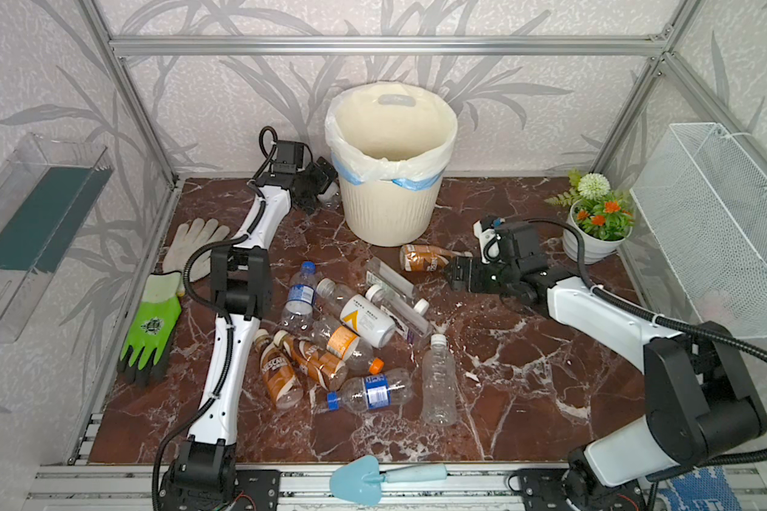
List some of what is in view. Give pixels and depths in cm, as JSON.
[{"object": "brown coffee drink bottle", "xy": [413, 257], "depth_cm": 100.1}, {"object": "brown bottle white cap", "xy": [279, 371], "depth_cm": 84.2}, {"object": "translucent white bin liner", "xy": [411, 130], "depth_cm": 106.7}, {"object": "white ribbed trash bin", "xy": [390, 157], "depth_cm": 85.7}, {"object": "empty clear bottle white cap", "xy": [438, 355], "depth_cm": 89.1}]
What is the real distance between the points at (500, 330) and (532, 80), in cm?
59.4
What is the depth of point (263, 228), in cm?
79.3
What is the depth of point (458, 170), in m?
1.286
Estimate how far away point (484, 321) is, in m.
0.966
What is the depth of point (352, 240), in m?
1.101
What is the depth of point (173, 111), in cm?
112.1
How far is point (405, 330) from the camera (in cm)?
90.2
